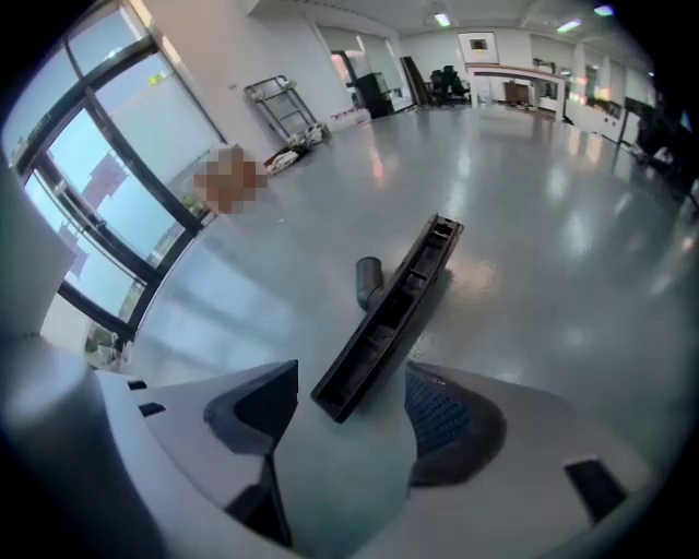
<question>How much more remote from the camera is point (235, 213) than point (452, 286) (inches)?</question>
<answer>33.5 inches.</answer>
<question>Give me the depth of point (422, 297). Answer in inches.</question>
<answer>6.7 inches.</answer>
<question>Distance of point (473, 170) from the lens (inches)?</question>
<answer>12.3 inches.</answer>
<question>How far does point (338, 343) lie from the point of view of this shot (inches)?</question>
<answer>8.6 inches.</answer>
<question>which one is more distant point (395, 142) or point (268, 294)</question>
<answer>Point (395, 142).</answer>
<question>For the log: distance between point (452, 286) and point (338, 343) (inches)?</question>
<answer>6.8 inches.</answer>
